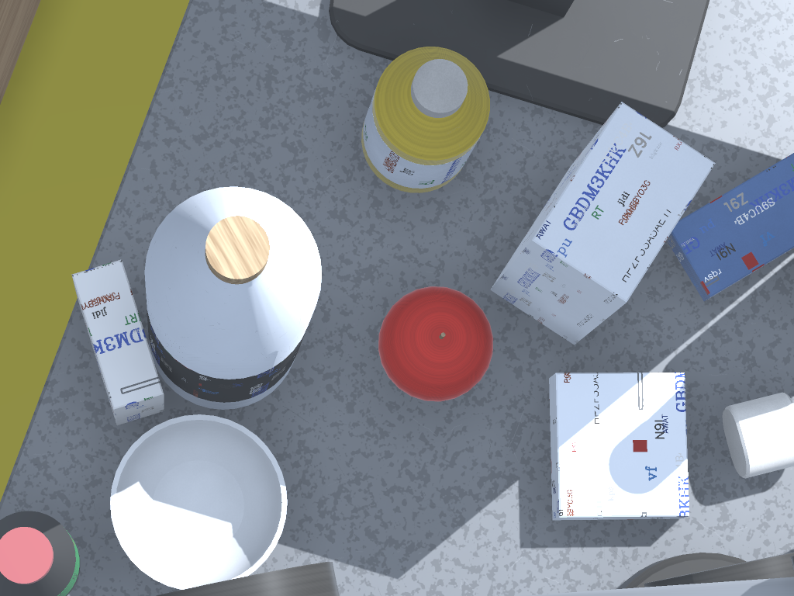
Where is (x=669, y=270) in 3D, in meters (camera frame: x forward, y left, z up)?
(1.520, -0.163, 0.016)

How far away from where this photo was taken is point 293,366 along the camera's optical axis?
1492mm

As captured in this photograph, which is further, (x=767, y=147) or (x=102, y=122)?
(x=102, y=122)

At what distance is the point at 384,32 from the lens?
4.973 ft

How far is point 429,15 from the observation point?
4.986ft

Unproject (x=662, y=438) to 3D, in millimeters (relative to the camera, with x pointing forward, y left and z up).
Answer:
(1476, -154, -81)

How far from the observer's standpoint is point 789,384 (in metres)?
1.517

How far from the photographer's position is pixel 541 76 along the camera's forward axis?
1520mm

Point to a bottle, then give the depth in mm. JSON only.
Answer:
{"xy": [229, 295], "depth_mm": 1211}

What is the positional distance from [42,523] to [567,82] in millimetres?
414

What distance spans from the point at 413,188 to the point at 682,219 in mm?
161

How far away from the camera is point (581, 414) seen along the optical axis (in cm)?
147.4

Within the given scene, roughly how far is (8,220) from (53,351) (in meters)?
0.133

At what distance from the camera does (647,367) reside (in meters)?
1.510

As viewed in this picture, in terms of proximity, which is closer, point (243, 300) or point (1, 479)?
point (243, 300)

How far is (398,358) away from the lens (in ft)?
4.747

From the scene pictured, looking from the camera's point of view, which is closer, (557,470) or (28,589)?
(28,589)

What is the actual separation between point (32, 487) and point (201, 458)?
99 mm
